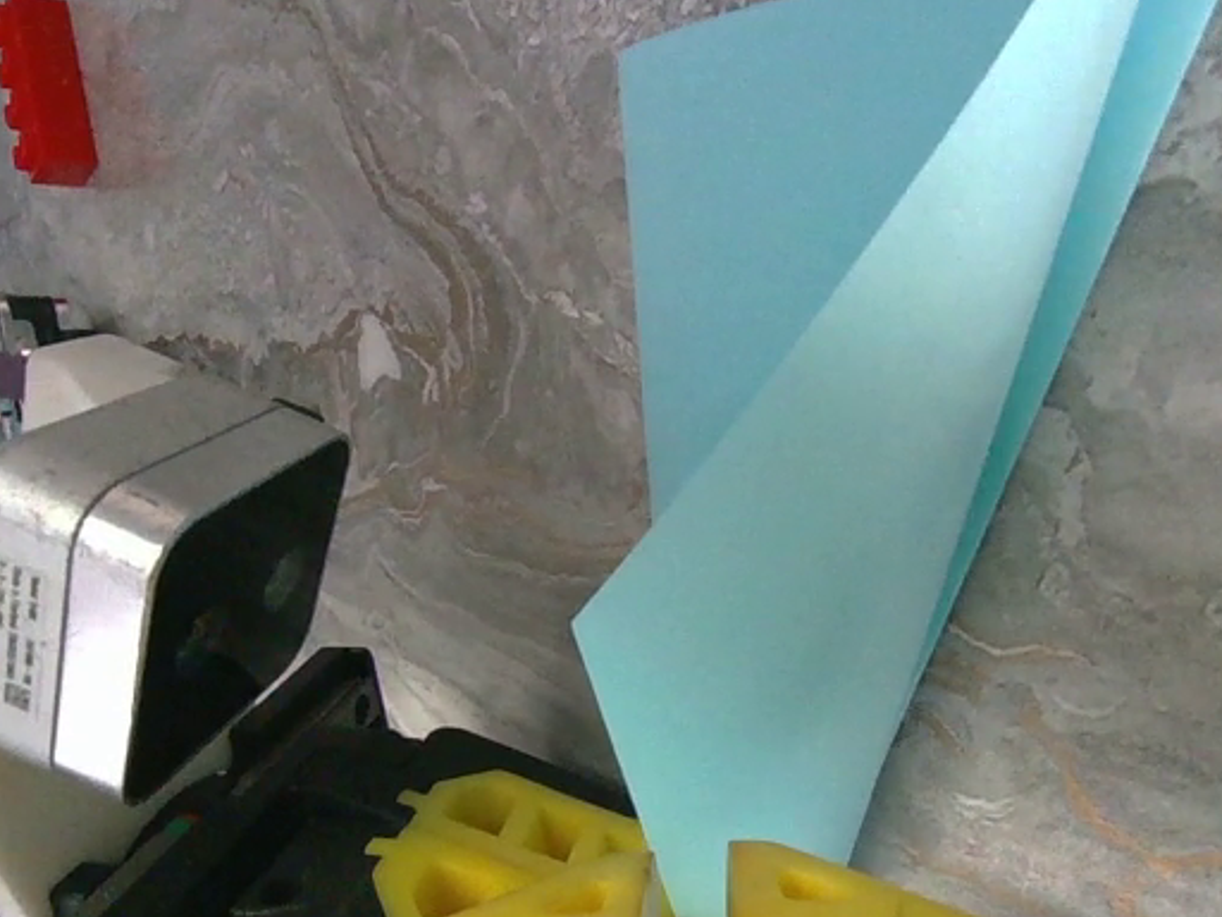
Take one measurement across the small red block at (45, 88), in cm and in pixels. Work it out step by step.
Physical size ≈ 3.1 cm
Endpoints: (5, 97), (84, 81)
Size in the image = √((84 − 5)² + (97 − 81)²) = 81 px
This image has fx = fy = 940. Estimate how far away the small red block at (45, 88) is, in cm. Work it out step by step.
Distance from the camera = focal length × physical size ÷ size in the image = 940 × 3.1 ÷ 81 = 36.0 cm
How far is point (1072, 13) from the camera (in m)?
0.090
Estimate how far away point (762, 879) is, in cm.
8.2
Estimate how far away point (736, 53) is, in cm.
12.9
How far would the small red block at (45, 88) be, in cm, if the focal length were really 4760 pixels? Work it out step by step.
Distance from the camera = focal length × physical size ÷ size in the image = 4760 × 3.1 ÷ 81 = 182.2 cm
